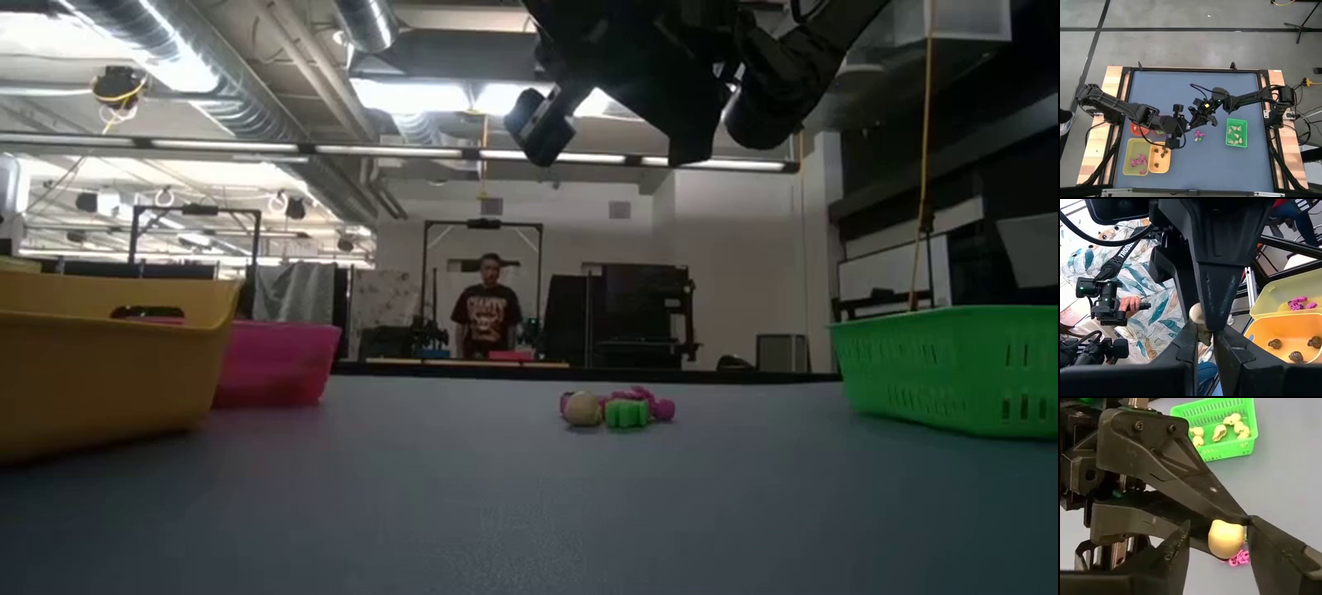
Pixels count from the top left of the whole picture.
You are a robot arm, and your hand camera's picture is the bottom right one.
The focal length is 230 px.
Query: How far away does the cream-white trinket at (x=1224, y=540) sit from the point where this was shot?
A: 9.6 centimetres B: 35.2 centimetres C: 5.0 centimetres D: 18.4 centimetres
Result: A: 9.6 centimetres
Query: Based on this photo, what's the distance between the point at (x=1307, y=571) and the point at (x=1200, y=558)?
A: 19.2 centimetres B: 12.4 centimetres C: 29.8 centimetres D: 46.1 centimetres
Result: C: 29.8 centimetres
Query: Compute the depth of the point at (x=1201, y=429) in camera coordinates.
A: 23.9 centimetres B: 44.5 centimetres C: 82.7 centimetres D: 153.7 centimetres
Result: B: 44.5 centimetres
